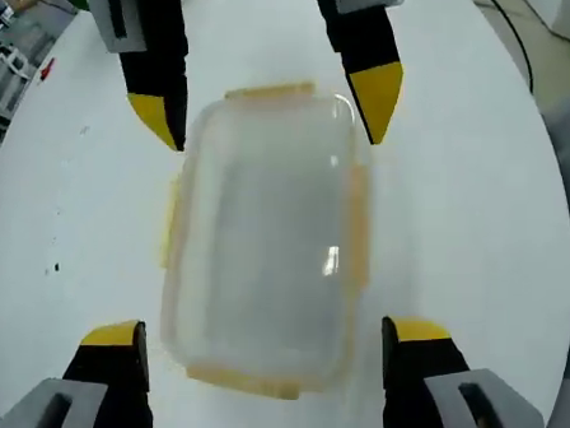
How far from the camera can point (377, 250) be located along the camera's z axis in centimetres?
19.3

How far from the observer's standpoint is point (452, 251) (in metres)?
0.180

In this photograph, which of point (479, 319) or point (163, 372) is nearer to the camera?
point (479, 319)

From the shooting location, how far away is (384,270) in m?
0.189

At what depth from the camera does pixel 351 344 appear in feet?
0.587

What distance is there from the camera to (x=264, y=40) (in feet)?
0.908

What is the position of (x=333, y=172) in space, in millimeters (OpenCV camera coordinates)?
(40, -33, 216)

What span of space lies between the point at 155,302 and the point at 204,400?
100 millimetres

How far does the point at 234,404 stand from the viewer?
0.180 metres

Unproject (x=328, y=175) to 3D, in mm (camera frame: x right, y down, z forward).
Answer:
(36, -31, 216)

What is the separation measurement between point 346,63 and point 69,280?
14.03 inches

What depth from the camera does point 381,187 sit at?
205mm

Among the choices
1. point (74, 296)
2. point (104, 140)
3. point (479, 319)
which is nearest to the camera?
point (479, 319)

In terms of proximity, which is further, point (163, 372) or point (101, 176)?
point (101, 176)

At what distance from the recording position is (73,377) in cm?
4.7

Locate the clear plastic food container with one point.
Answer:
[265, 235]

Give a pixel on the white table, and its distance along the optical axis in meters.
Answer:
[55,222], 0.278 meters

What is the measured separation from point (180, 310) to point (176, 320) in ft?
0.034

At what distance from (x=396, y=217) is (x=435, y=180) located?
0.048m
